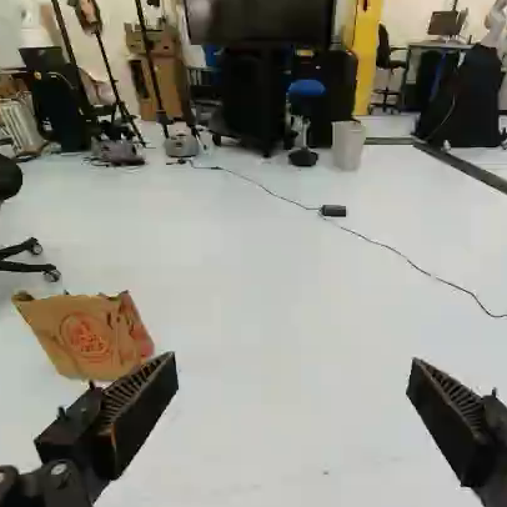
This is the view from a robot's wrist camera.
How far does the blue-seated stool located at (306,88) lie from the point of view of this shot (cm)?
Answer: Around 238.4 centimetres.
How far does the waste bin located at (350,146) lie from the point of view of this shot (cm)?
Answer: Around 275.3 centimetres.
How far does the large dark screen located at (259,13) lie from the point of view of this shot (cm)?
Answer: Around 249.9 centimetres.
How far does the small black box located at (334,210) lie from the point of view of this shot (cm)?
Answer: Around 213.0 centimetres.
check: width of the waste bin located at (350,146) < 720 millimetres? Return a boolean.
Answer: true
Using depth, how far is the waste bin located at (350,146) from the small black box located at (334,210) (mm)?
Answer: Estimated: 1026 millimetres.
